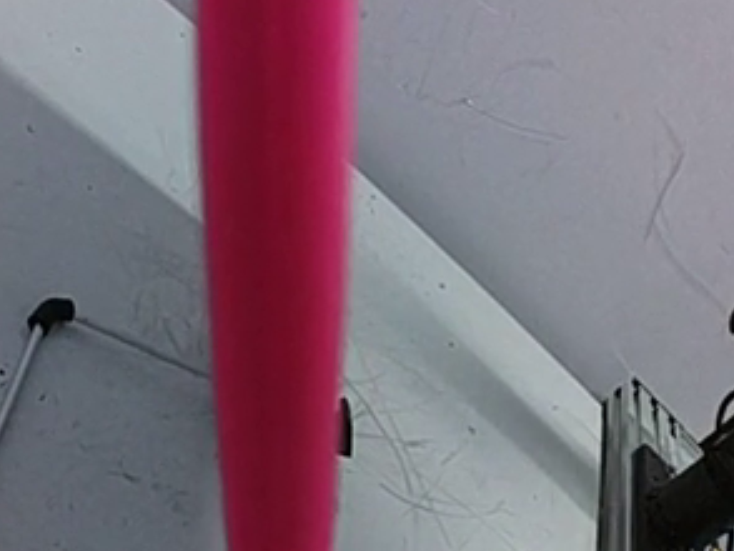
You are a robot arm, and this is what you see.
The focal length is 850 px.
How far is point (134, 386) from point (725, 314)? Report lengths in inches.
About 23.3 inches.
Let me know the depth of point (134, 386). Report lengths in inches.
About 15.1 inches.
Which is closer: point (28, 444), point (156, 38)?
Point (28, 444).
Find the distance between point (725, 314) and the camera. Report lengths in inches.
About 30.2 inches.
